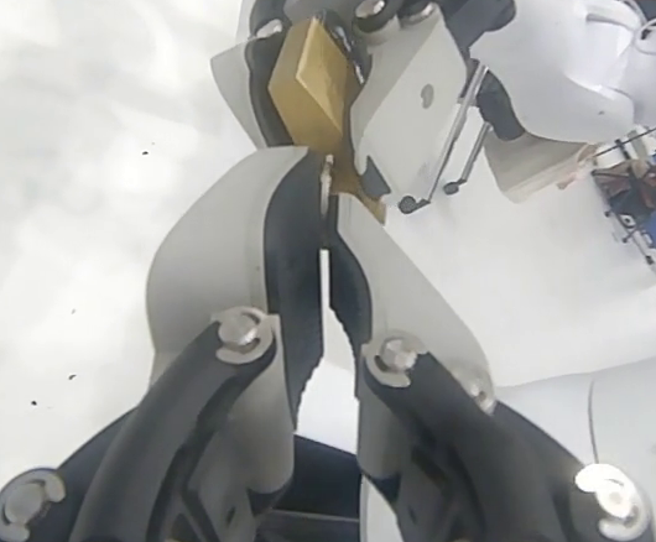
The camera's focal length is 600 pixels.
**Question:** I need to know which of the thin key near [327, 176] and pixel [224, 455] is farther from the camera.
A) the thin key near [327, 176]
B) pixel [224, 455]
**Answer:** A)

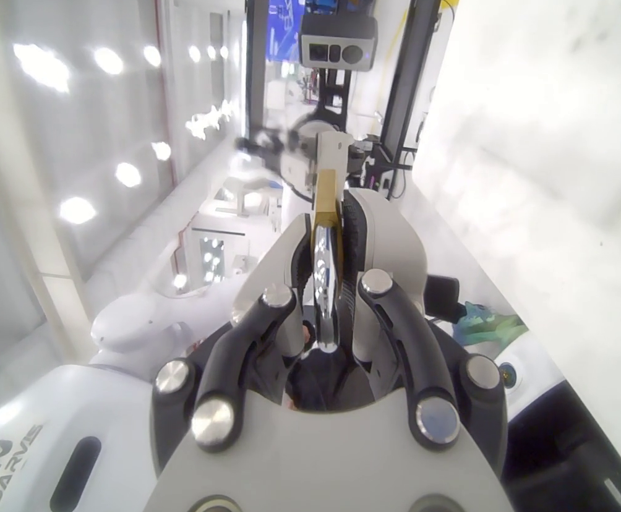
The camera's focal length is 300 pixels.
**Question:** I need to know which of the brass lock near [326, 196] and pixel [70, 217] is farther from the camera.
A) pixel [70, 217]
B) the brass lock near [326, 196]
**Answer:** A)

